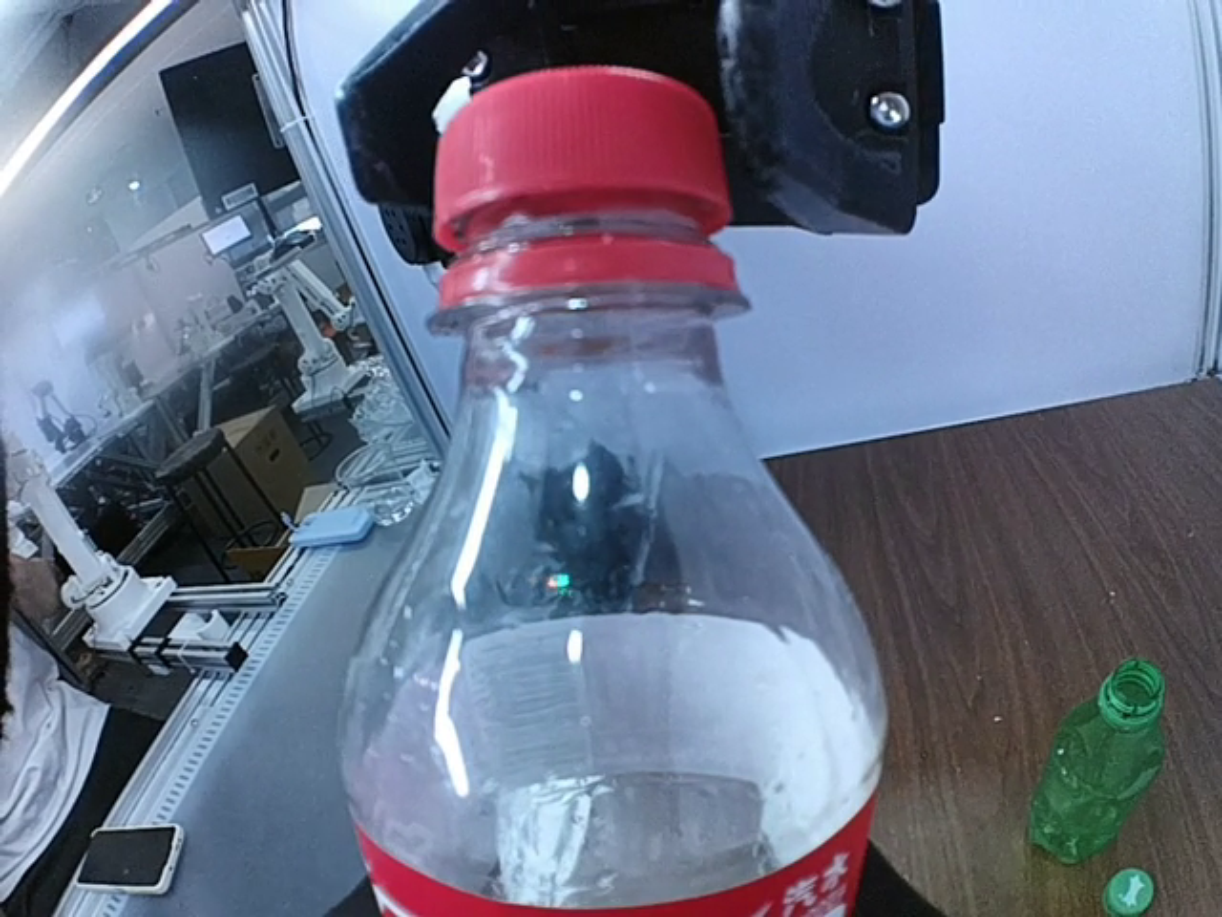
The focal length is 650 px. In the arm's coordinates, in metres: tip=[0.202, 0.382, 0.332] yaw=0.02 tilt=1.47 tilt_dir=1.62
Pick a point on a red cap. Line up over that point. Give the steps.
Red cap: at (575, 138)
Spot straight below the gripper: (630, 801)
Offset right in the picture ≈ 0.019 m (measured parallel to the ground, though from here the point appears left of the landing spot)
Offset up in the picture ≈ 0.014 m
Picture right, in the arm's axes = (cos(yaw), sin(yaw)) = (cos(0.02), sin(0.02)) = (1.000, 0.020)
Picture up, in the arm's axes = (-sin(yaw), cos(yaw)) = (-0.020, 1.000)
Move = offset right * picture right + offset up * picture up = 0.019 * (1.000, 0.020) + 0.014 * (-0.020, 1.000) = (0.019, 0.014) m
Goal = tip + move = (0.202, 0.382) + (0.019, 0.014) = (0.221, 0.396) m
Distance to move = sqrt(0.019^2 + 0.014^2) = 0.024 m
Already lined up (within 0.02 m)? 0.024 >= 0.02, so no
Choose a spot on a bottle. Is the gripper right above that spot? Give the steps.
Bottle: at (1104, 763)
Spot straight below the gripper: (630, 801)
Offset right in the picture ≈ 0.172 m
Offset up in the picture ≈ 0.066 m
Picture right, in the arm's axes = (cos(yaw), sin(yaw)) = (cos(0.02), sin(0.02)) = (1.000, 0.020)
Picture up, in the arm's axes = (-sin(yaw), cos(yaw)) = (-0.020, 1.000)
Move = offset right * picture right + offset up * picture up = 0.172 * (1.000, 0.020) + 0.066 * (-0.020, 1.000) = (0.171, 0.069) m
Goal = tip + move = (0.202, 0.382) + (0.171, 0.069) = (0.373, 0.451) m
Distance to move = sqrt(0.171^2 + 0.069^2) = 0.184 m
Lined up (within 0.02 m)? 0.184 >= 0.02, so no
